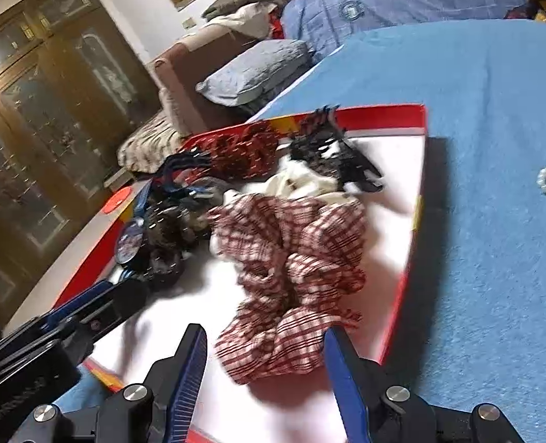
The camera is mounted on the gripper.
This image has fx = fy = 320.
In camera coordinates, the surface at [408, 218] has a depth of 18.0 cm.
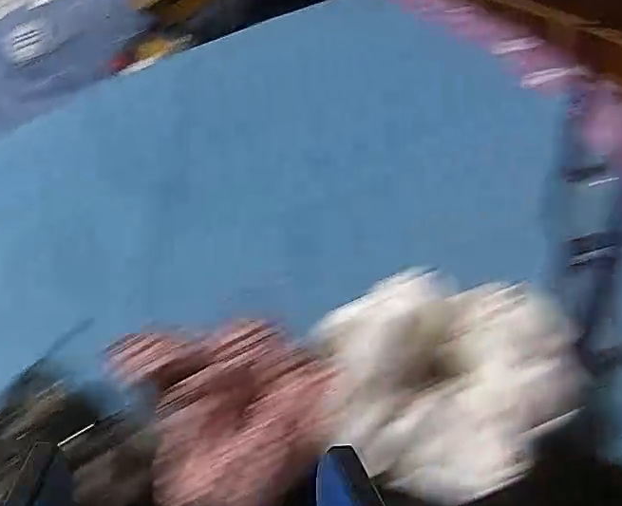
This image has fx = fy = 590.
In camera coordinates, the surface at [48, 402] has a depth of 19.5 cm.
